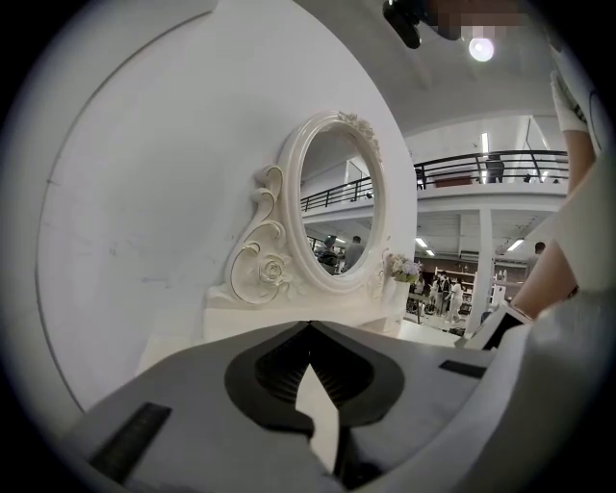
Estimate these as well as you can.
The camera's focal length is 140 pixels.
**How far away from the viewer does the spot at pixel (x=280, y=125) sit in inches? A rough figure will do. Tell me briefly.**
Looks like 14in.

**The spot at pixel (x=342, y=285) — depth in inches? A rough figure will do. Tell me briefly.**
18in or so.

**Is the spot at pixel (x=241, y=142) nearer than 9in to the camera or not? Yes or no?**
no

**Which of the spot at pixel (x=227, y=309) or the spot at pixel (x=392, y=157) is the shorter distance from the camera? Answer in a sentence.**
That's the spot at pixel (x=227, y=309).

**What is the depth value of the spot at pixel (x=293, y=242) in inches? A rough figure will do. Tell me briefly.**
Roughly 14in.

**How far does the spot at pixel (x=201, y=261) sit from the spot at pixel (x=241, y=142) in inches? A rough figure will do. Tell me briefly.**
Straight line: 12in.

**Can you tell how far the spot at pixel (x=201, y=261) is from the camera in inches? A rough figure will do. Answer in a sentence.**
I'd estimate 10in.

